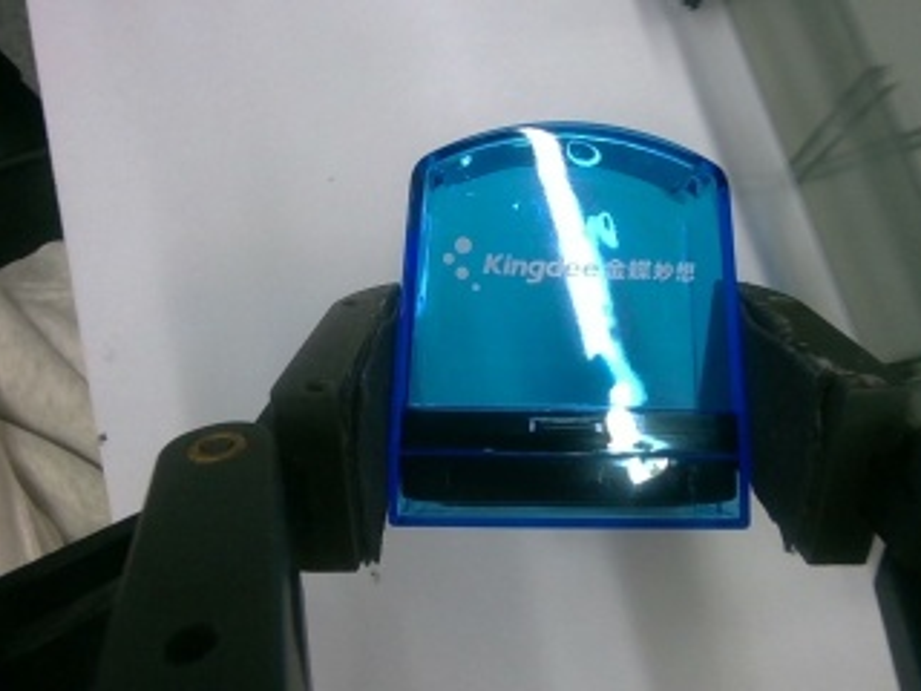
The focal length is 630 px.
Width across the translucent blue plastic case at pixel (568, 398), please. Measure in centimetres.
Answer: Approximately 4.3 cm
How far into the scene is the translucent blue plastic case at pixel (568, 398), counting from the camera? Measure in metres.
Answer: Approximately 0.079 m
